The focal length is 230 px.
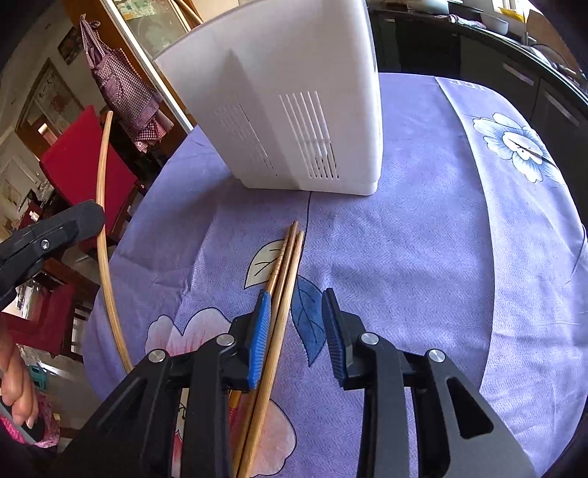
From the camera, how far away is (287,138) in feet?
0.477

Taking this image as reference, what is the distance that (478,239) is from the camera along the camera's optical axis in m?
0.127

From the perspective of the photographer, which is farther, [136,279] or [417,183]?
[136,279]

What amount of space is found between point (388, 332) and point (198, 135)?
0.409 meters

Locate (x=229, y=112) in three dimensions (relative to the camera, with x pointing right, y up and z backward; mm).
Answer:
(-43, 91, -135)

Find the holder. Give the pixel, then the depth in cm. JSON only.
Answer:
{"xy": [294, 110], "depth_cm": 12.1}

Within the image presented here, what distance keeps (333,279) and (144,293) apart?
195 mm

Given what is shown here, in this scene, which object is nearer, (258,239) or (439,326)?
(439,326)

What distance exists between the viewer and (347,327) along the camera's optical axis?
3.47 inches

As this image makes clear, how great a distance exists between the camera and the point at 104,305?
0.710 feet

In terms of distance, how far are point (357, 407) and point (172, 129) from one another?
1427 mm

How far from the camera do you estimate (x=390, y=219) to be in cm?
16.1

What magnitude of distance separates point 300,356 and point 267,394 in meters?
0.034

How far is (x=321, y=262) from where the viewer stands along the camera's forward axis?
0.524ft

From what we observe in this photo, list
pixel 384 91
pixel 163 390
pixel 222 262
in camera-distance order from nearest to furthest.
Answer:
pixel 163 390 → pixel 222 262 → pixel 384 91

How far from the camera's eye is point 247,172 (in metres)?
0.198

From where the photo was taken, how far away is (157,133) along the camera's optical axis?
1.050m

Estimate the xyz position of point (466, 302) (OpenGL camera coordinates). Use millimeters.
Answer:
(115, -39, -113)
